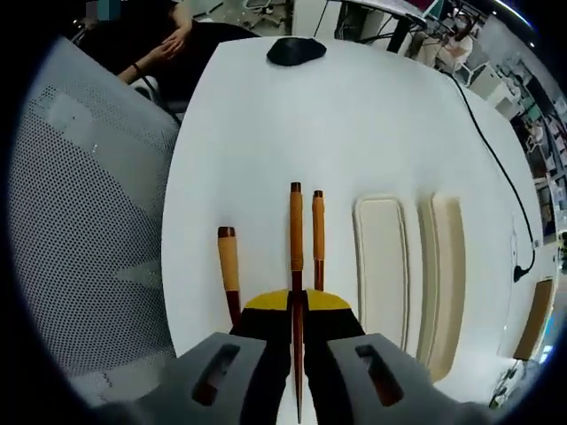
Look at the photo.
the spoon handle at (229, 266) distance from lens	5.6 in.
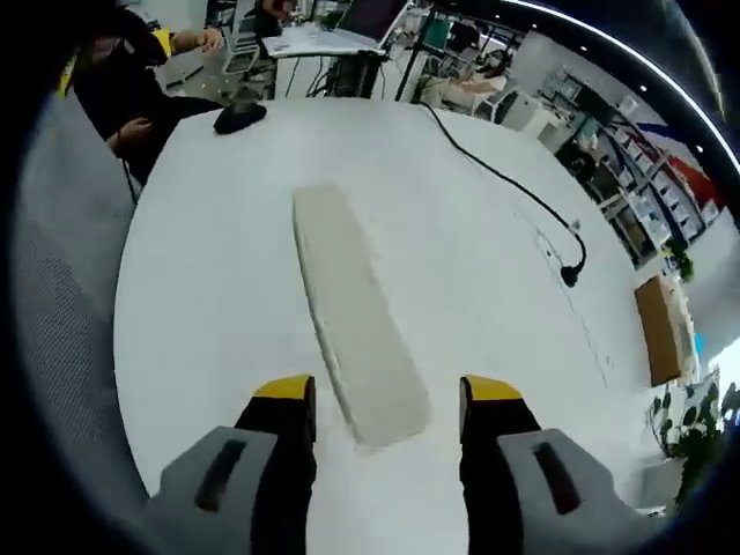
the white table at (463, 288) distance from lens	9.9 in.
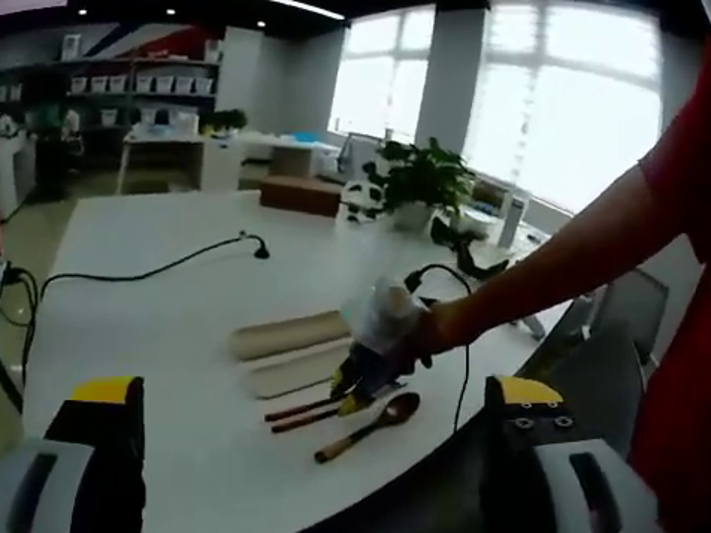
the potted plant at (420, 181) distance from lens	44.5 in.
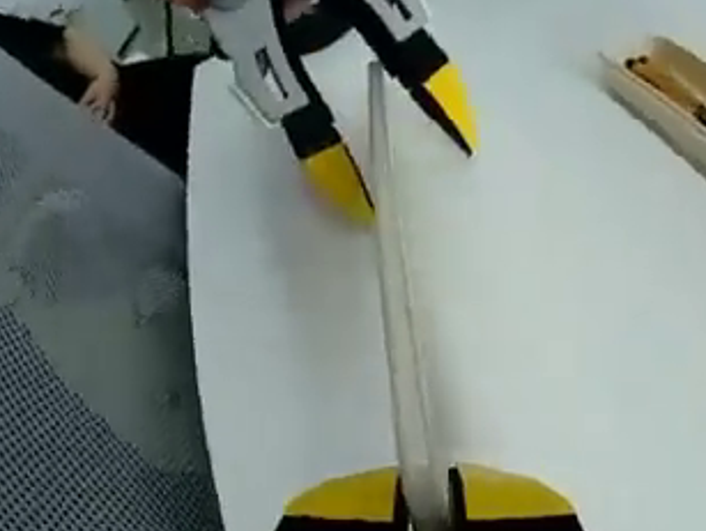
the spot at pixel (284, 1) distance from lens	8.6 in.
